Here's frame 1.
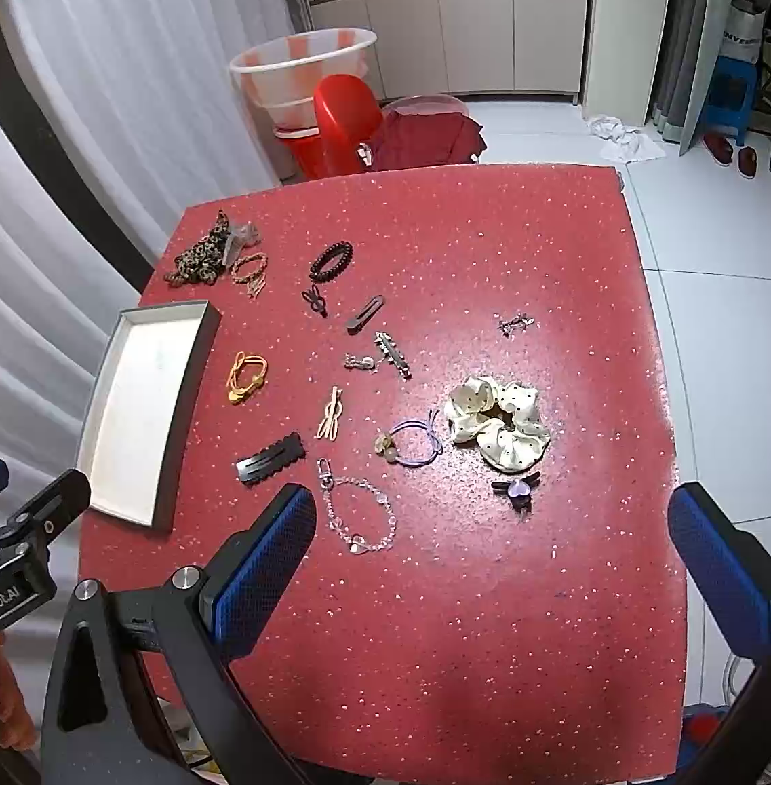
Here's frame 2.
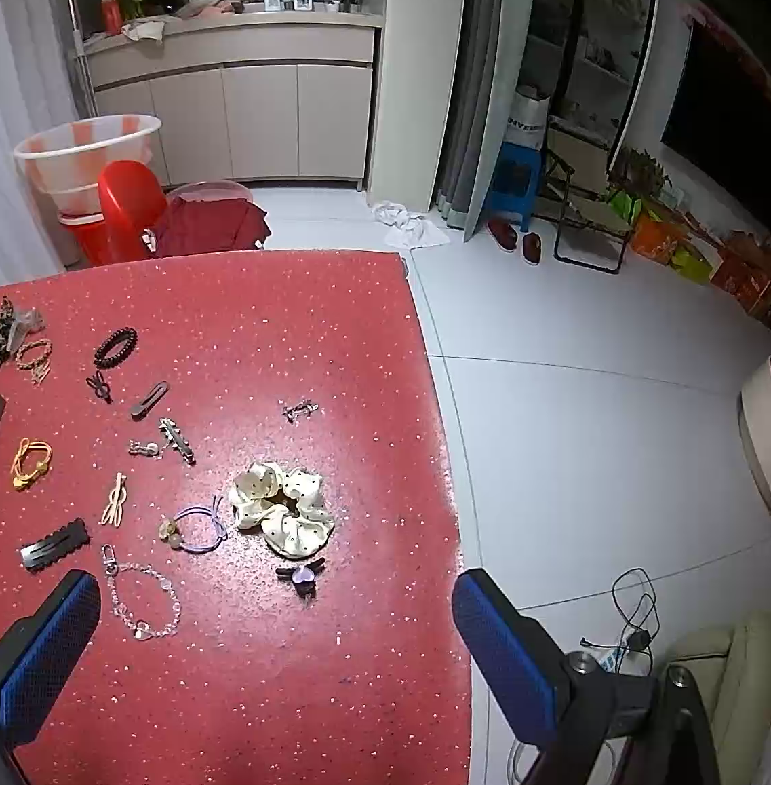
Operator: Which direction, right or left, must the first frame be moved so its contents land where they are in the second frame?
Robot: left
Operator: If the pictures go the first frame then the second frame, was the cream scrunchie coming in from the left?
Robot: no
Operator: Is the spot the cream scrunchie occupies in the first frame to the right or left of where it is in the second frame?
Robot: right
